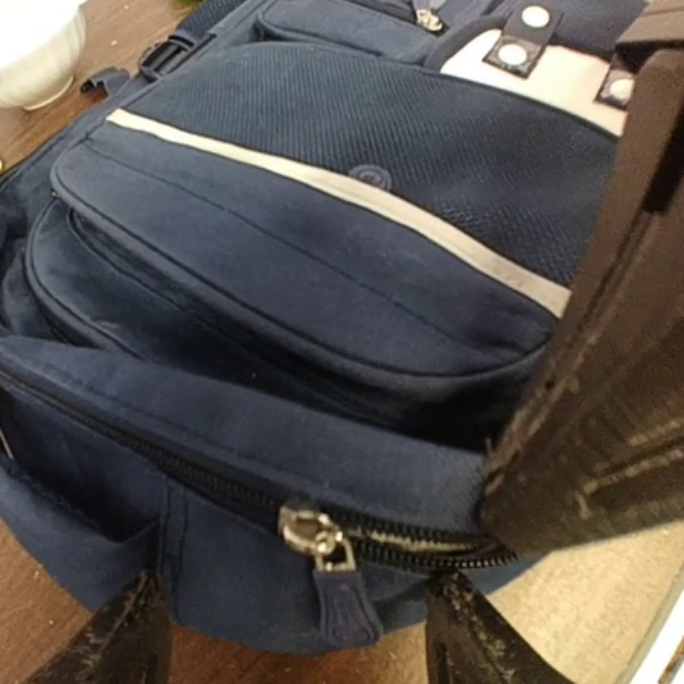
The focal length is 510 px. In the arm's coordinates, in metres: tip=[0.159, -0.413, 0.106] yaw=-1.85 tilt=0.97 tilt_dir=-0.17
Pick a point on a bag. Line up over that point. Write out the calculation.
Bag: at (246, 325)
Spot straight below the gripper: (308, 601)
Offset right in the picture ~ -0.014 m
Offset up in the picture ~ 0.068 m
Picture right, in the arm's axes = (cos(yaw), sin(yaw)) = (cos(-1.85), sin(-1.85)) = (-0.276, -0.961)
Picture up, in the arm's axes = (-sin(yaw), cos(yaw)) = (0.961, -0.276)
Move = offset right * picture right + offset up * picture up = -0.014 * (-0.276, -0.961) + 0.068 * (0.961, -0.276) = (0.069, -0.005) m
Goal = tip + move = (0.159, -0.413) + (0.069, -0.005) = (0.228, -0.418) m
Length of the move = sqrt(0.069**2 + (-0.005)**2) = 0.069 m
Lined up before the move (within 0.02 m)? 0.069 >= 0.02, so no
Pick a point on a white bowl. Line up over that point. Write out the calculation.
White bowl: at (37, 78)
Spot straight below the gripper: (308, 601)
Offset right in the picture ~ -0.212 m
Offset up in the picture ~ 0.340 m
Picture right, in the arm's axes = (cos(yaw), sin(yaw)) = (cos(-1.85), sin(-1.85)) = (-0.276, -0.961)
Picture up, in the arm's axes = (-sin(yaw), cos(yaw)) = (0.961, -0.276)
Move = offset right * picture right + offset up * picture up = -0.212 * (-0.276, -0.961) + 0.340 * (0.961, -0.276) = (0.385, 0.110) m
Goal = tip + move = (0.159, -0.413) + (0.385, 0.110) = (0.544, -0.303) m
Length of the move = sqrt(0.385**2 + 0.110**2) = 0.400 m
Lined up before the move (within 0.02 m)? 0.400 >= 0.02, so no
